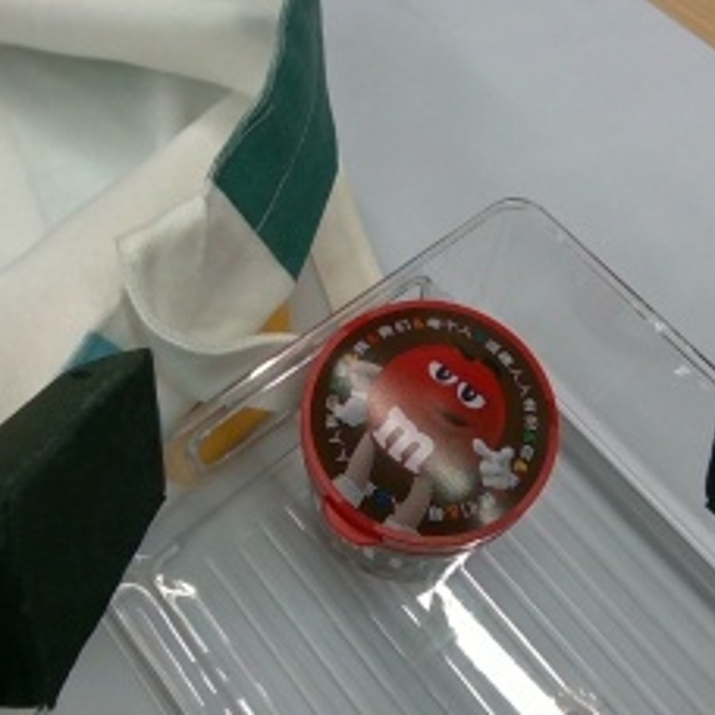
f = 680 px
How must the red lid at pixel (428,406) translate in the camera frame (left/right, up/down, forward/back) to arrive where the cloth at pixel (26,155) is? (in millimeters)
162 mm left, 95 mm up, 124 mm forward
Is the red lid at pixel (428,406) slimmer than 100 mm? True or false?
true
